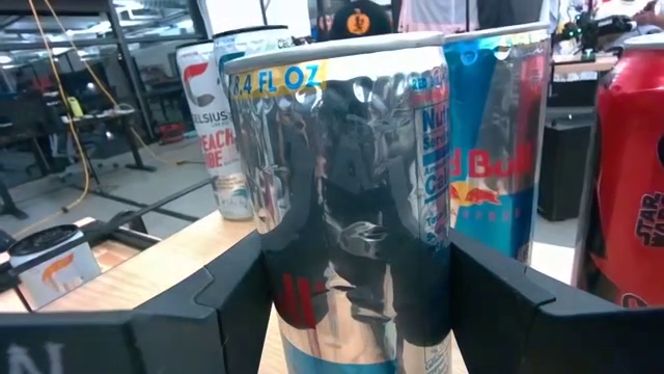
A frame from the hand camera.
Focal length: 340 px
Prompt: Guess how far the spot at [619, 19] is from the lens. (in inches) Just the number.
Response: 84.3

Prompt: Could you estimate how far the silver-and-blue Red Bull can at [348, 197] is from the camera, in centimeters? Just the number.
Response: 6.8

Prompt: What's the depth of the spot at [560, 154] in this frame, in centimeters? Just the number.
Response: 184.2

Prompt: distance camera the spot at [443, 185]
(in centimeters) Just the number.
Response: 7.6

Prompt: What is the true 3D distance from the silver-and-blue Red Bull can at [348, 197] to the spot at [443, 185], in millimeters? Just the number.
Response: 24

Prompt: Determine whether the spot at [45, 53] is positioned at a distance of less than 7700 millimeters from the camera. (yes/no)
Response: Yes.

